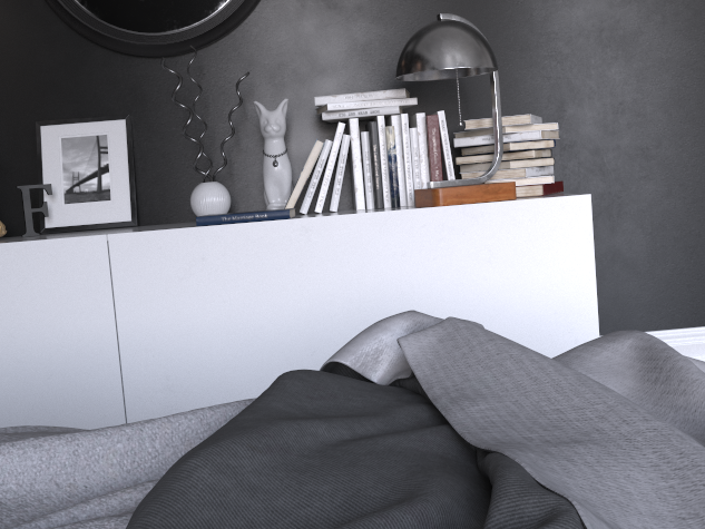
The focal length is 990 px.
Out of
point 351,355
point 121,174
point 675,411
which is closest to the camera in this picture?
point 675,411

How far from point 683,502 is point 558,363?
0.38 m

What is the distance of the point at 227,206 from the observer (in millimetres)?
3288

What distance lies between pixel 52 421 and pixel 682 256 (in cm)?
232

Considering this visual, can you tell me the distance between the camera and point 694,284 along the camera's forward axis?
3726mm

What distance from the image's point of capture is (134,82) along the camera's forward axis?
3.57 m

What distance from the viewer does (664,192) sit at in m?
3.69

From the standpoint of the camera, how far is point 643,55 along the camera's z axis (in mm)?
3645

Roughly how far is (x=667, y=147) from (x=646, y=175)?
0.42 feet

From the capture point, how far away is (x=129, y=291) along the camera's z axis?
298 cm

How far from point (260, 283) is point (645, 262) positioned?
1.56 m

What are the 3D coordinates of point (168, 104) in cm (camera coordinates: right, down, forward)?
(-67, -58, 358)

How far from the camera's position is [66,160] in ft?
11.6

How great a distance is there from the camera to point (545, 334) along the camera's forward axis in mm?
3046

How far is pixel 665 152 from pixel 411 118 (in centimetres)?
99

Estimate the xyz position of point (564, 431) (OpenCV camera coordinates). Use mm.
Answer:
(215, 170, 1005)

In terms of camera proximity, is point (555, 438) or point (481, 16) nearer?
point (555, 438)

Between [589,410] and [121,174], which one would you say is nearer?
[589,410]

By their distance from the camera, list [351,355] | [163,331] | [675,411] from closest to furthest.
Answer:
[675,411], [351,355], [163,331]

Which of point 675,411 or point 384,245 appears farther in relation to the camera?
point 384,245

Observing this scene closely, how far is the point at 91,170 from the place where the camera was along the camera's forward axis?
3.53 metres

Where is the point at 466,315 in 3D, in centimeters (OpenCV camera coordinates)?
(35, 16, 303)

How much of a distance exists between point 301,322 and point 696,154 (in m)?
1.69
